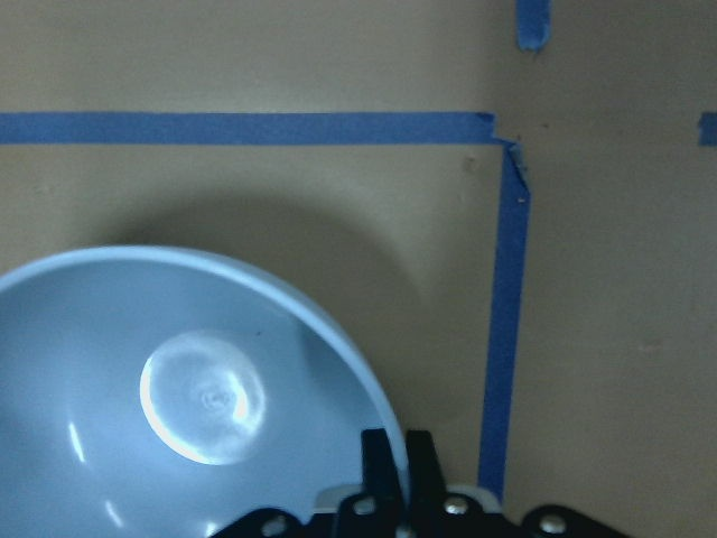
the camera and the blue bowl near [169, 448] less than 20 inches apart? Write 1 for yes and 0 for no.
1
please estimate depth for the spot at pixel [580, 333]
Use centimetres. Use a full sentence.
Looking through the camera, the spot at pixel [580, 333] is about 17.9 centimetres away.
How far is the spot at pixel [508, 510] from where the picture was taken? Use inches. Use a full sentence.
The spot at pixel [508, 510] lies at roughly 7.8 inches from the camera.
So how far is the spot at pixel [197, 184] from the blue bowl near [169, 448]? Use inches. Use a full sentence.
The estimated distance from the blue bowl near [169, 448] to the spot at pixel [197, 184] is 3.8 inches.
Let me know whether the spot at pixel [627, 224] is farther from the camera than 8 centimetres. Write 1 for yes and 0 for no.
1
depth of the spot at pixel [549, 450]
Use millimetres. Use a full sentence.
In camera coordinates, the spot at pixel [549, 450] has a depth of 190 millimetres.
